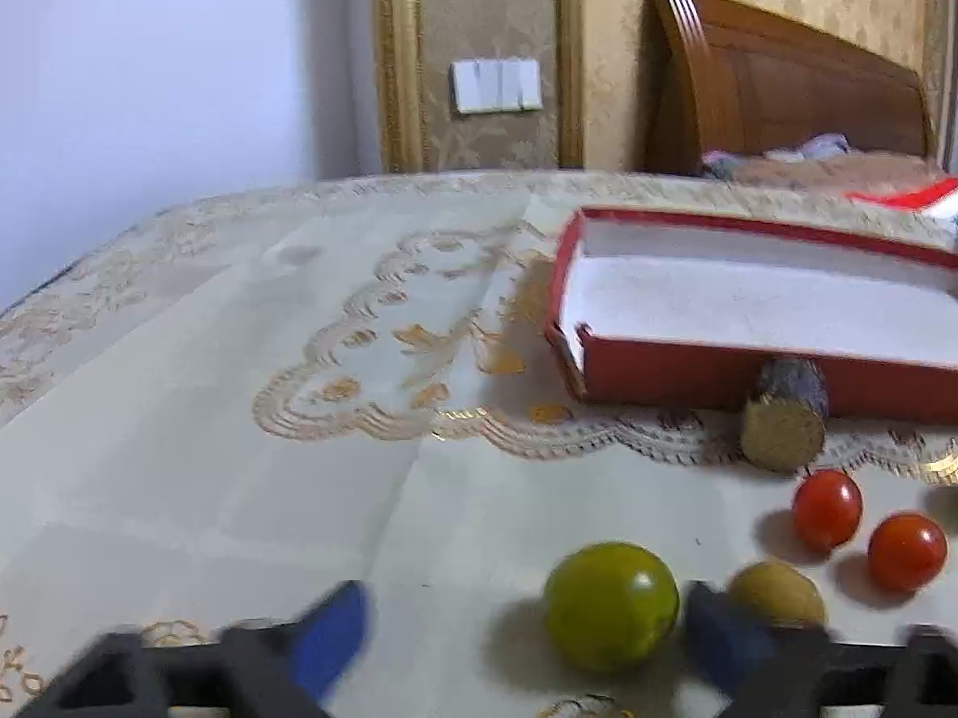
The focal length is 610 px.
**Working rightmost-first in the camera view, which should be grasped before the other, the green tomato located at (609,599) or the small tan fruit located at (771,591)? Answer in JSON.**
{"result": "the small tan fruit"}

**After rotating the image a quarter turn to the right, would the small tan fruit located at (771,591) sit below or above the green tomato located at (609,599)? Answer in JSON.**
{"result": "below"}

